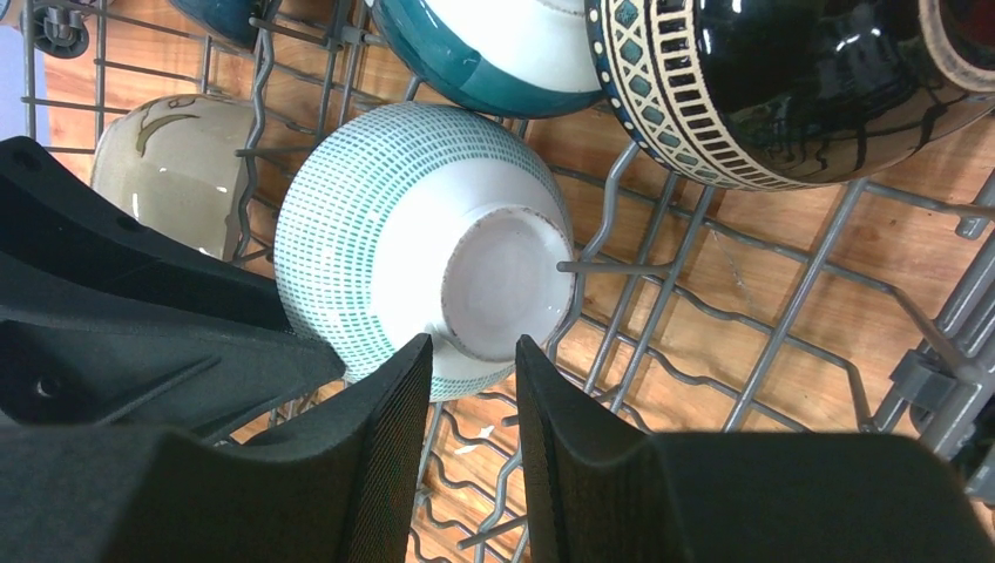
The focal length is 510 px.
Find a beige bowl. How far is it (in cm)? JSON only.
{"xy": [170, 175], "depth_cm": 23.3}
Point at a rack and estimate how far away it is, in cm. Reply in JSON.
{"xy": [945, 381], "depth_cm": 9.9}
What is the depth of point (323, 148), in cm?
15.6
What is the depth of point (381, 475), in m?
0.083
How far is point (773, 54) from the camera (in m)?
0.099
